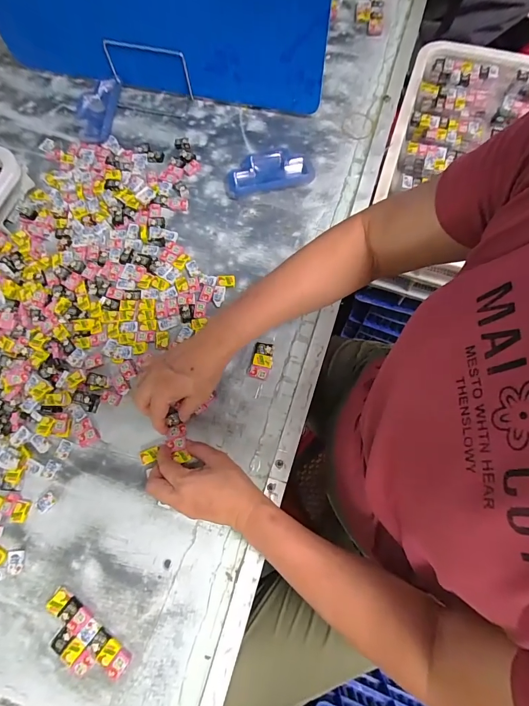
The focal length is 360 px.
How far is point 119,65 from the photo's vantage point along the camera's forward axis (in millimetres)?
647

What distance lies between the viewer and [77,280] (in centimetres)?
55.2

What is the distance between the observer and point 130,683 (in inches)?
16.00

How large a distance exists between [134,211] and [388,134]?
0.452m

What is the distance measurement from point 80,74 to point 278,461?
810 mm

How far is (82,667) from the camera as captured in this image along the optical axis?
1.332 feet

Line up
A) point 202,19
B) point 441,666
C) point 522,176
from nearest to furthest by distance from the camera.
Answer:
point 522,176, point 441,666, point 202,19

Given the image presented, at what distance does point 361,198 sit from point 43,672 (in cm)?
77.1

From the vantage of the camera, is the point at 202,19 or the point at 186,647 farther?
the point at 202,19

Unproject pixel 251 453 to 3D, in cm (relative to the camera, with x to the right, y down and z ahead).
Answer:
(-1.8, 13.5, 47.8)

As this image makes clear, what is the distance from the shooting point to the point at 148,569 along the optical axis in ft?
1.457

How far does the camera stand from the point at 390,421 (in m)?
0.318

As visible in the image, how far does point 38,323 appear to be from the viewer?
528 mm

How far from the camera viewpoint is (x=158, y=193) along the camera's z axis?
0.597m

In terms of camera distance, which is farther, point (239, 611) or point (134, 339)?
point (134, 339)

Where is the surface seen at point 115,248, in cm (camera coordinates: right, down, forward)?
(-23.7, -16.4, 57.2)

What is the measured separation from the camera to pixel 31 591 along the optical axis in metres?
0.437

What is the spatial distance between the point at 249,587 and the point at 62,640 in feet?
0.743

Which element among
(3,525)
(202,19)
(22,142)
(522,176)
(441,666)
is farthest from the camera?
(22,142)

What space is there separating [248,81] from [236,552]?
2.400 feet

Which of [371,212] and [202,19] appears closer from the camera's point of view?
[371,212]

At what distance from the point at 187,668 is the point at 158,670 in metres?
0.035

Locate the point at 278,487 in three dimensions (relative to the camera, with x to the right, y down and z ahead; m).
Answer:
(0.018, 0.175, 0.461)
